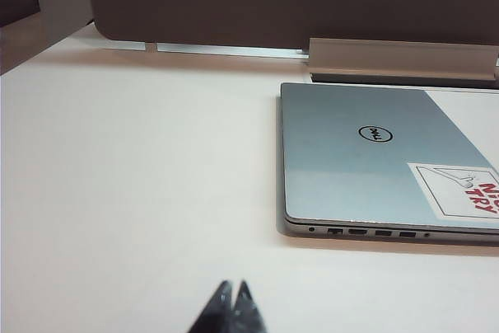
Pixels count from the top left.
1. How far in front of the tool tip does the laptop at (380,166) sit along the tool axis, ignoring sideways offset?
Roughly 0.270 m.
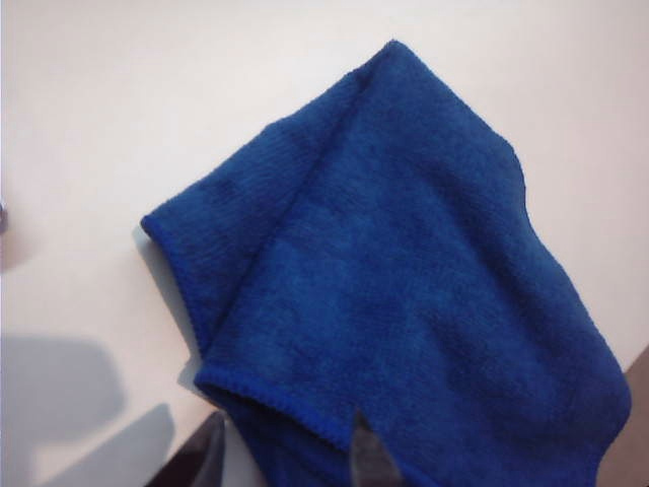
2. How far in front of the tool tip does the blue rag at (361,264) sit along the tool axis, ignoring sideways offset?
Roughly 0.074 m.
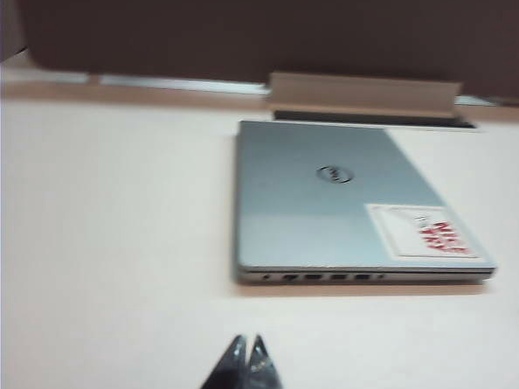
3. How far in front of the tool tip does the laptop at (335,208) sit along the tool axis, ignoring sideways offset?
Roughly 0.283 m.
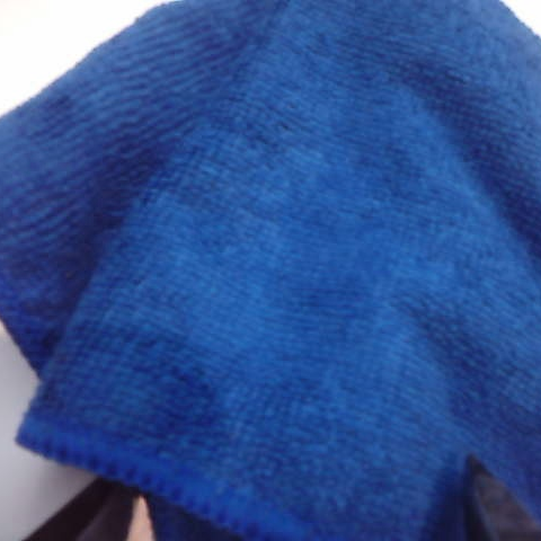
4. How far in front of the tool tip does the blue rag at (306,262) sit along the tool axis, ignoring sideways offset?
Roughly 0.030 m.
